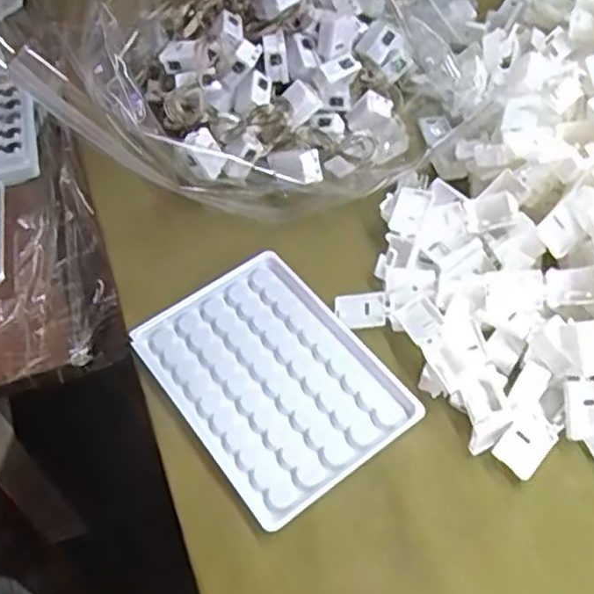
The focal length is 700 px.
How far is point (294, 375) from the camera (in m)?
0.348
